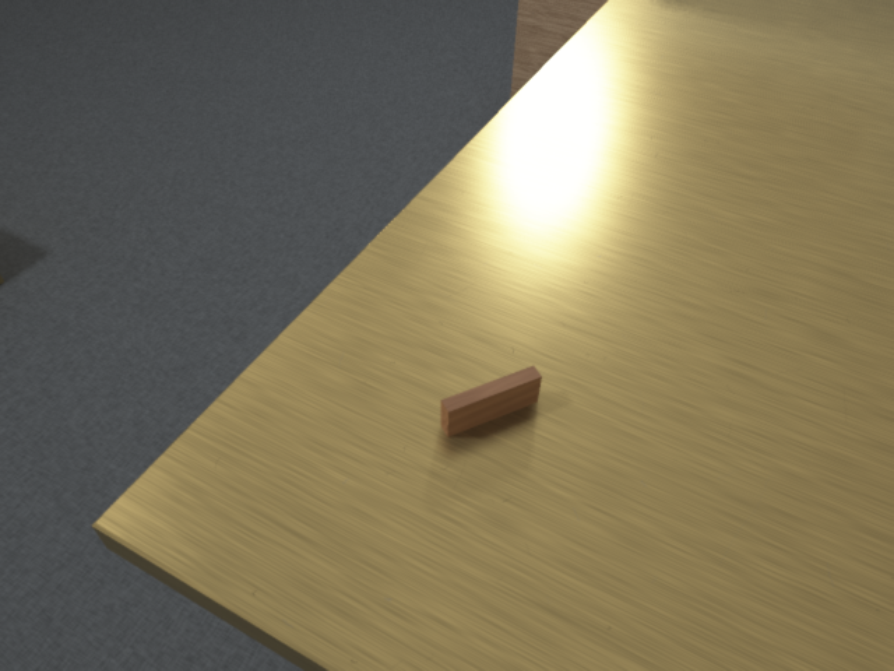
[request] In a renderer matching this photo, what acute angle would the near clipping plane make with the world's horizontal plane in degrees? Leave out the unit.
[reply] 44
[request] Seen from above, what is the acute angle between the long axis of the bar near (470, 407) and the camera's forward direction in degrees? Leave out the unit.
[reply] 63
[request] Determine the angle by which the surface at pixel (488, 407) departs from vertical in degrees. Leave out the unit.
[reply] 0
